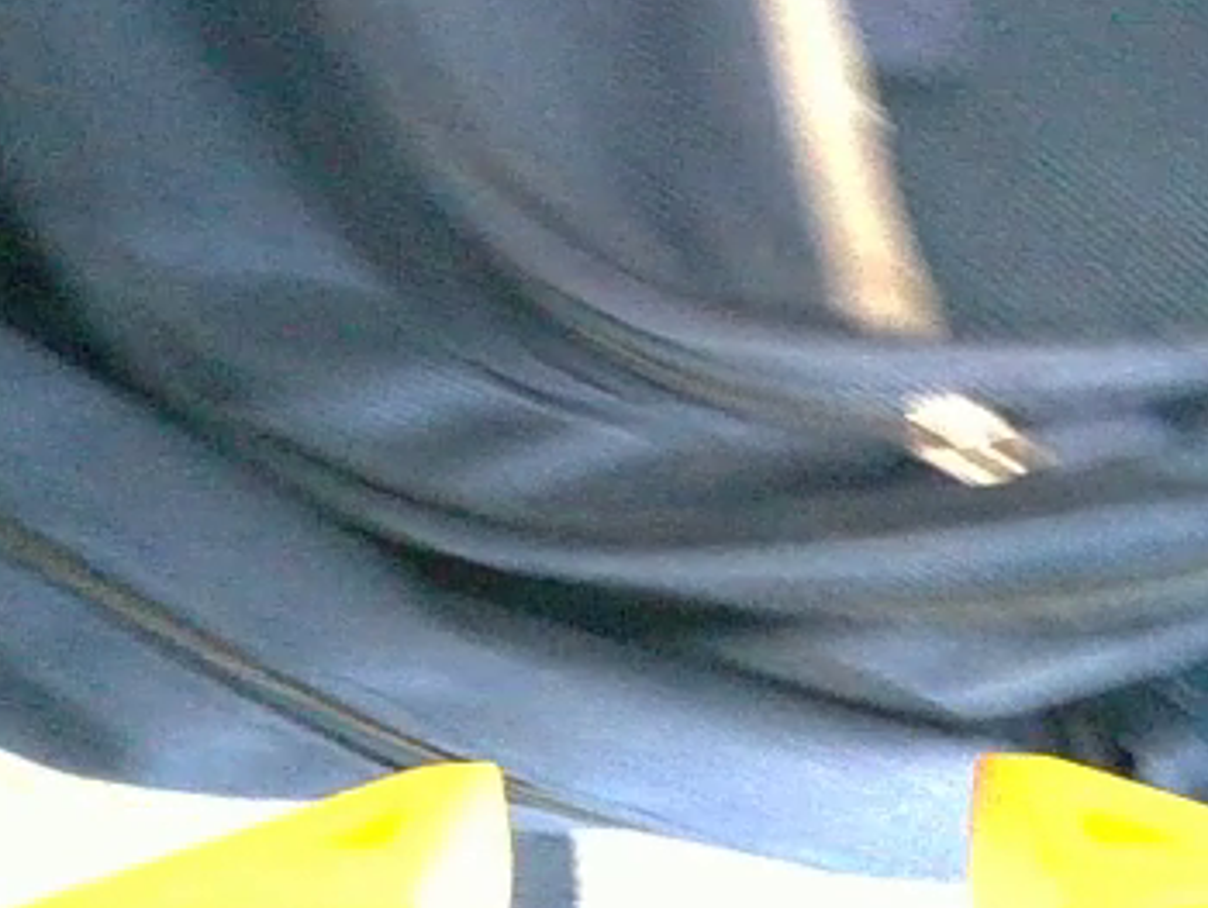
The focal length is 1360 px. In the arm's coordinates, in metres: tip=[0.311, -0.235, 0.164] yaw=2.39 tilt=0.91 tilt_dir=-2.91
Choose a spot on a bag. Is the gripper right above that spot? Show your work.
Bag: pixel (453, 81)
Spot straight below the gripper: (316, 777)
Offset right in the image ~ -0.007 m (as if seen from straight overhead; perspective puts the point's pixel right of the landing spot)
Offset up in the image ~ 0.070 m
Image right, in the arm's axes = (cos(yaw), sin(yaw)) = (cos(2.39), sin(2.39)) = (-0.731, 0.683)
Image up, in the arm's axes = (-sin(yaw), cos(yaw)) = (-0.683, -0.731)
Move = offset right * image right + offset up * image up = -0.007 * (-0.731, 0.683) + 0.070 * (-0.683, -0.731) = (-0.043, -0.056) m
Target = tip + move = (0.311, -0.235) + (-0.043, -0.056) = (0.268, -0.291) m
Distance to move = sqrt((-0.043)**2 + (-0.056)**2) = 0.071 m
Lined up (within 0.02 m)? 0.071 >= 0.02, so no
